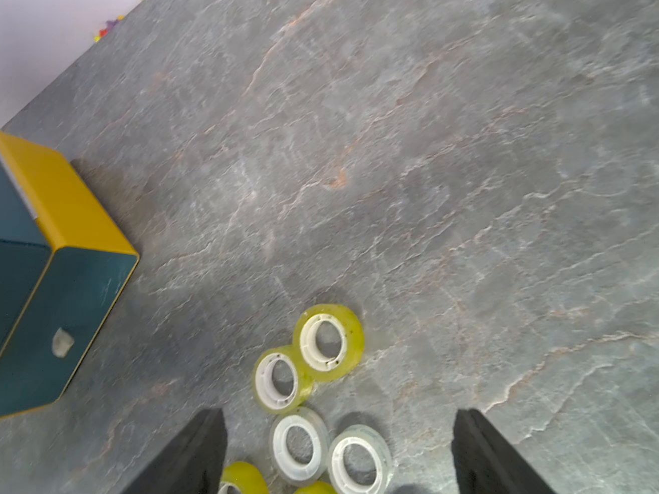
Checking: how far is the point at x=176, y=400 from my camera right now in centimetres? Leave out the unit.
30.2
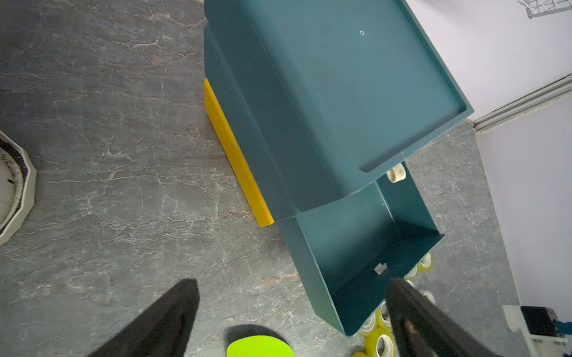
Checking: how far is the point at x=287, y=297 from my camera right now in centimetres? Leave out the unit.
30.0
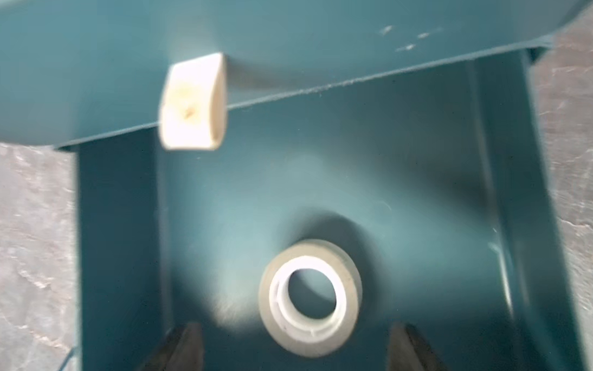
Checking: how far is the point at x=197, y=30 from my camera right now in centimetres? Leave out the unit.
7.0
